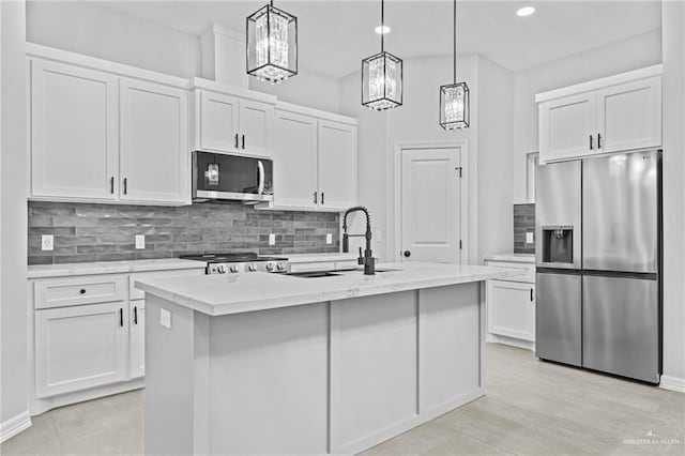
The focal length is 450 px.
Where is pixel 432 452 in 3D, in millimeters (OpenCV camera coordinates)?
(490, 1215, 2428)

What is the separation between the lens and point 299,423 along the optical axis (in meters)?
2.15

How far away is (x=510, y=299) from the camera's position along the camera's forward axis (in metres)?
4.62

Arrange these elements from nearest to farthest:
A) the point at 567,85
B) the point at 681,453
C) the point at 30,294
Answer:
1. the point at 681,453
2. the point at 30,294
3. the point at 567,85

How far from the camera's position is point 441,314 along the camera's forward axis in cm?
288

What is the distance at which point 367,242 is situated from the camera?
108 inches

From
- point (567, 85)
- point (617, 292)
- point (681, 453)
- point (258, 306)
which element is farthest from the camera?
point (567, 85)

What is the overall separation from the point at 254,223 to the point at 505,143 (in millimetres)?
2999

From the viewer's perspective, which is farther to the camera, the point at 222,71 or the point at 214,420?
the point at 222,71

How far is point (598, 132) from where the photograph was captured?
3857 millimetres

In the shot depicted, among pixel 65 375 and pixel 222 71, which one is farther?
pixel 222 71

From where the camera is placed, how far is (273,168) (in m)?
4.49

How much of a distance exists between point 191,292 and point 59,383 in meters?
1.88

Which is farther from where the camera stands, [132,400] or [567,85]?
[567,85]

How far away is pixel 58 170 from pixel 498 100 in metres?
4.36

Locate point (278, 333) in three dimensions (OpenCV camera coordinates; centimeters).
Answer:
(-29, 49, 207)

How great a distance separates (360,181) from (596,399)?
3.22 metres

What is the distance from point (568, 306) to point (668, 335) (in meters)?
0.73

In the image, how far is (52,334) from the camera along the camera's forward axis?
296 centimetres

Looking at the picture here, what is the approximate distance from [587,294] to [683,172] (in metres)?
1.18

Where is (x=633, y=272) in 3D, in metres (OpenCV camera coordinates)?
(2.31, 0.35, 3.56)

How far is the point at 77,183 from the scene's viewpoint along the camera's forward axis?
3338 millimetres

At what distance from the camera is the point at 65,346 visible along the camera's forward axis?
9.90 feet
